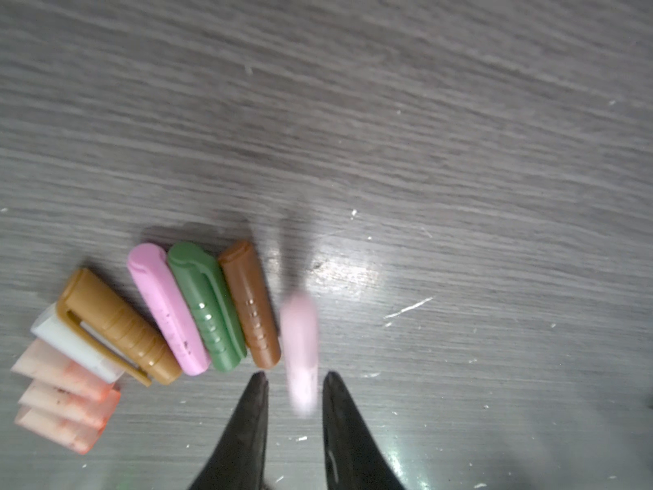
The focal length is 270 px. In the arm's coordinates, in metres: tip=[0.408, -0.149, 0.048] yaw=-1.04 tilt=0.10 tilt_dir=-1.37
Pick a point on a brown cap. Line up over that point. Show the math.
Brown cap: pixel (249, 306)
Going straight down, the gripper lands at: (284, 328)
Error right in the image ≈ -0.014 m
Error up in the image ≈ 0.020 m
Image right, in the arm's axes = (cos(yaw), sin(yaw)) = (cos(-1.04), sin(-1.04)) = (0.506, -0.862)
Image up, in the arm's axes = (-sin(yaw), cos(yaw)) = (0.862, 0.506)
Move = error right × image right + error up × image up = -0.014 × (0.506, -0.862) + 0.020 × (0.862, 0.506) = (0.010, 0.022) m
Target = tip + move = (0.408, -0.149) + (0.010, 0.022) = (0.418, -0.127) m
Distance to move = √(0.010² + 0.022²) = 0.024 m
Lined up to begin with (within 0.02 m)? 0.024 ≥ 0.02, so no
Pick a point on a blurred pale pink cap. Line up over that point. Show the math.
Blurred pale pink cap: pixel (300, 339)
Going straight down, the gripper lands at: (284, 328)
Error right in the image ≈ 0.007 m
Error up in the image ≈ -0.004 m
Image right, in the arm's axes = (cos(yaw), sin(yaw)) = (cos(-1.04), sin(-1.04)) = (0.506, -0.862)
Image up, in the arm's axes = (-sin(yaw), cos(yaw)) = (0.862, 0.506)
Move = error right × image right + error up × image up = 0.007 × (0.506, -0.862) + (-0.004) × (0.862, 0.506) = (0.000, -0.008) m
Target = tip + move = (0.408, -0.149) + (0.000, -0.008) = (0.408, -0.157) m
Distance to move = √(0.000² + (-0.008)²) = 0.008 m
Lined up to begin with (within 0.02 m)? 0.008 < 0.02, so yes
